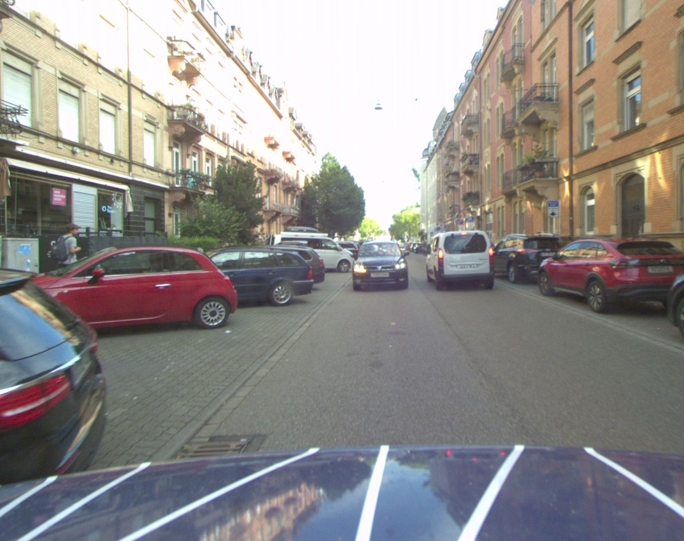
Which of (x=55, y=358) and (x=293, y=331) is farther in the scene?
(x=293, y=331)

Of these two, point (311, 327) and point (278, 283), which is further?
point (278, 283)

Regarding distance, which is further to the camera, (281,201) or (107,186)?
(281,201)

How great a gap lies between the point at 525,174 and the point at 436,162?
45.6 m

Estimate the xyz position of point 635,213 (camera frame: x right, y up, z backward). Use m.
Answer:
(9.69, 1.87, -12.00)

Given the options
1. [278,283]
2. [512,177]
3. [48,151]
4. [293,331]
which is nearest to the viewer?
[293,331]

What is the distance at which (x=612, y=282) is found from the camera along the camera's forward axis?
6.93 metres

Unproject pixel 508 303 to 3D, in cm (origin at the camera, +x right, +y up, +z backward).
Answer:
(431, -84, -983)

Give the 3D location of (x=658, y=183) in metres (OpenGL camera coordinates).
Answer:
(9.32, 2.54, -10.58)

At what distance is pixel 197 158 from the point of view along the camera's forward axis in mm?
26551

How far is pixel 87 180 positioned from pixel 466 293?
601 inches

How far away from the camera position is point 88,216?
56.3 ft

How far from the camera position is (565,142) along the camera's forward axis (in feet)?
53.3

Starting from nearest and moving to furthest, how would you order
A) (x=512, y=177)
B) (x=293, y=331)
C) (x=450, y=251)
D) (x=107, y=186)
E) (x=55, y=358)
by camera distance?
(x=55, y=358) < (x=293, y=331) < (x=450, y=251) < (x=107, y=186) < (x=512, y=177)

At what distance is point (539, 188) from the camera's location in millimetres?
17114

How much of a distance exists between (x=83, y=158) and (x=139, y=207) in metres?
3.67

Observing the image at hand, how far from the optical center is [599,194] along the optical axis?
13.8 metres

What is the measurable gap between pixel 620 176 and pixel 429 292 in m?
7.72

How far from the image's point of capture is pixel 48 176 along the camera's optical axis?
14.9 m

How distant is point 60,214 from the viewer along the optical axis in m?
16.4

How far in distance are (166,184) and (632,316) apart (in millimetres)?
22070

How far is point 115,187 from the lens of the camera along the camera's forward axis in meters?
18.4

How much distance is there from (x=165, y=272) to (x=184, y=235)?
16.7 meters
